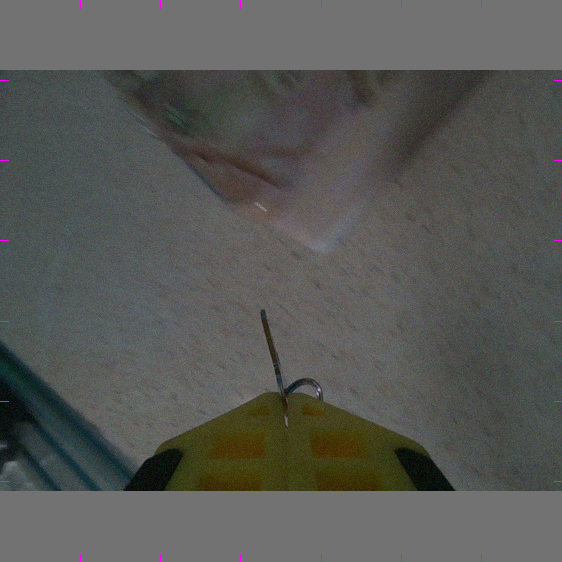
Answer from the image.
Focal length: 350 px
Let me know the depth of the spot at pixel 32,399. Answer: ~337 mm.
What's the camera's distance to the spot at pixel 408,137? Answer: ~191 mm.
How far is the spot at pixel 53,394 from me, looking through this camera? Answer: ~322 mm.
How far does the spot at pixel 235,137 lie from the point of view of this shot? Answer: ~145 mm.
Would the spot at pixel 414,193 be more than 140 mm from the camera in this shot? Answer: Yes.
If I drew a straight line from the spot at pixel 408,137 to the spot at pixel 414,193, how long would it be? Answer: ~32 mm.
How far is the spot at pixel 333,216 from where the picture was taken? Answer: ~203 mm.
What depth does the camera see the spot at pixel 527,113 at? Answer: ~169 mm.
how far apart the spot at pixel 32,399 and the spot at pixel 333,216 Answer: ~345 mm.
